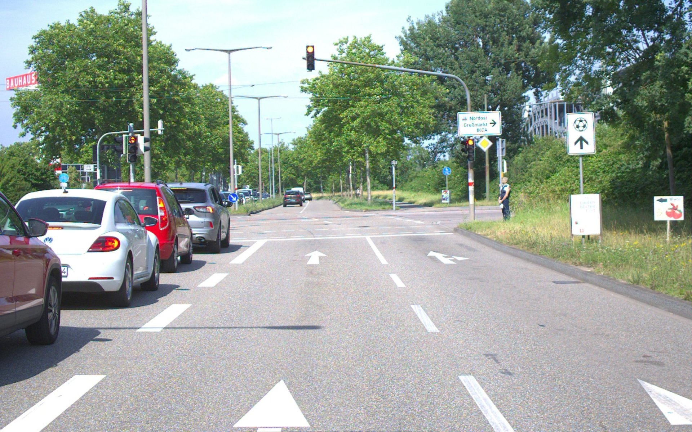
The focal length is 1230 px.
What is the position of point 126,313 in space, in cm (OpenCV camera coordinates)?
(-262, 122, 1487)

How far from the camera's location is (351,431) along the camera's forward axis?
7.82m

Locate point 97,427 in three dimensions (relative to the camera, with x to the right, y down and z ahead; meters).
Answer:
(-1.57, 1.38, 7.91)

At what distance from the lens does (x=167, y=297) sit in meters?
17.1

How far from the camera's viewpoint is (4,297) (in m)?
9.75

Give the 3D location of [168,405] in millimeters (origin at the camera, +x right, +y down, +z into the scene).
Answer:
(-1235, 1357, 8704)

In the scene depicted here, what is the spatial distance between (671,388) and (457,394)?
165 cm

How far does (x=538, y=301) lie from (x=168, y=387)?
8271 mm

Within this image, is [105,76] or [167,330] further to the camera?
[105,76]

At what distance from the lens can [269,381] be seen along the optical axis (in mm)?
9778

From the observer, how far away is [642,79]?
89.6 feet

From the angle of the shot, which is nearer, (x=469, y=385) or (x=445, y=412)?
(x=445, y=412)

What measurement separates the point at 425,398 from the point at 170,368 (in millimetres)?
2522

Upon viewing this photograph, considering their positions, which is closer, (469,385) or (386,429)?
(386,429)

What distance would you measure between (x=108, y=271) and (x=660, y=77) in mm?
14403

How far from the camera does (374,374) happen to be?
10.1m

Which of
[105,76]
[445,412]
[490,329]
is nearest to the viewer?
[445,412]

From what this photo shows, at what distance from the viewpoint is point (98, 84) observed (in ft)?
255

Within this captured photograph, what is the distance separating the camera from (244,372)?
10179mm

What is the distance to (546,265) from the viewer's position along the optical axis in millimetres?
24040

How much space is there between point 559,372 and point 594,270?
10612 mm

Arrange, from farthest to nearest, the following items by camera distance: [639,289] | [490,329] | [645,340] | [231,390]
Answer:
[639,289]
[490,329]
[645,340]
[231,390]

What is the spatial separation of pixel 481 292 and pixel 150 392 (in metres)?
9.64
